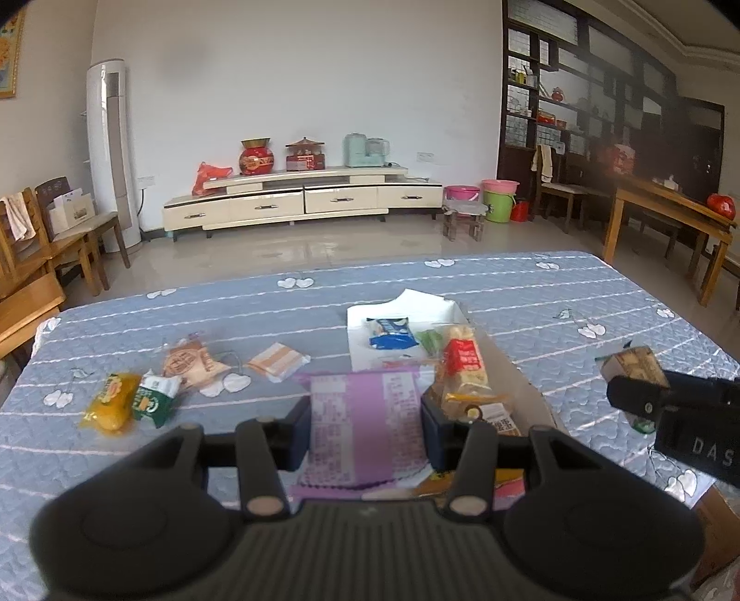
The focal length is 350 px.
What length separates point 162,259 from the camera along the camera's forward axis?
2.246 metres

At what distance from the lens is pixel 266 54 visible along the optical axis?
6.854 feet

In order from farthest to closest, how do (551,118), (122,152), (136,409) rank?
(551,118), (122,152), (136,409)

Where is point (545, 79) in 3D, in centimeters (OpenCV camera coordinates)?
(195.8, -271.3, 274.4)

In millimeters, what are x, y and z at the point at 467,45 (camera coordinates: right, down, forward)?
(906, -2569, 2334)

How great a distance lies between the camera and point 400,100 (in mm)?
2539

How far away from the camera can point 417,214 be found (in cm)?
307.2

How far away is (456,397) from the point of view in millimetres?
356

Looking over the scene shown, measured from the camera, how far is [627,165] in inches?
80.39

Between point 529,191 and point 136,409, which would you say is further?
point 529,191

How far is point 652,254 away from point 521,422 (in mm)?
3827

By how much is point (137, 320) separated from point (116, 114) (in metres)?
2.683

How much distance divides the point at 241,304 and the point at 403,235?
2144 mm

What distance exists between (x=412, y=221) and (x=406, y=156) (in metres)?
0.603

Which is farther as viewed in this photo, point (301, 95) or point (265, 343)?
point (301, 95)

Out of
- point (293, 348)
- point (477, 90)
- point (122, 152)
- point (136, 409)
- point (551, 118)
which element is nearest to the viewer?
point (136, 409)

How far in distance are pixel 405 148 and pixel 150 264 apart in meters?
2.312

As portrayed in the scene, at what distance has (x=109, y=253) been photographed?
2.372 meters

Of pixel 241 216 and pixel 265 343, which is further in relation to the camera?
pixel 241 216

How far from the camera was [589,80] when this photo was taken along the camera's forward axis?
9.159 ft

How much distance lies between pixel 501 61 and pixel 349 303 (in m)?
3.395

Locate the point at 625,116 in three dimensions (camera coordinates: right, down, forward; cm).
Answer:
(346.4, -281.0, 305.7)

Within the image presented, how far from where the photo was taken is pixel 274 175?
8.169 ft
